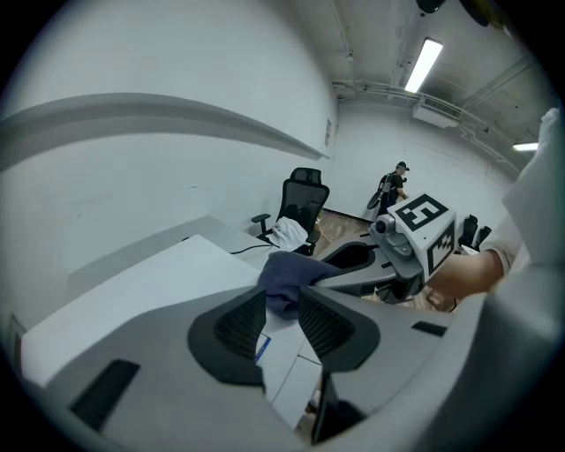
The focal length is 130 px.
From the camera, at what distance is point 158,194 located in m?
0.605

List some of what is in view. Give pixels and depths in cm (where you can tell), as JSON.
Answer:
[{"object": "person", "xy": [394, 184]}, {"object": "cloth", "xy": [288, 274], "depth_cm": 14.1}]

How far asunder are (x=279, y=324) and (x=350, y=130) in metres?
3.962

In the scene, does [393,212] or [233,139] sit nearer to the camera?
[393,212]

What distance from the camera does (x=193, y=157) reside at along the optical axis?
2.370 feet

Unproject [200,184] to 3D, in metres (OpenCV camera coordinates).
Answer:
(-0.558, -0.282, 0.828)

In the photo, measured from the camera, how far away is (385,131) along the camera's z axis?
2.309 metres

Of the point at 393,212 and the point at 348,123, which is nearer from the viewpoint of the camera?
the point at 393,212

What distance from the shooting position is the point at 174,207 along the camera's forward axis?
71.3 centimetres

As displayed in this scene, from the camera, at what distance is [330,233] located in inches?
100.76

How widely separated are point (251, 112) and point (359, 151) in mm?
3076

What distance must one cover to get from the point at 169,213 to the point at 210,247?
0.736 m

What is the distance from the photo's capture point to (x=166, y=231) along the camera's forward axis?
682 millimetres

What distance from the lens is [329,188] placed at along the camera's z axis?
3.442 m

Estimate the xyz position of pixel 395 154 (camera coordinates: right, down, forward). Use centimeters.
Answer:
(273.7, -166.1, 237.8)

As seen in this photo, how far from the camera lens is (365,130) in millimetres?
2518

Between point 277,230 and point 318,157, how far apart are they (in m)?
2.097

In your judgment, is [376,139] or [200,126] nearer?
[200,126]
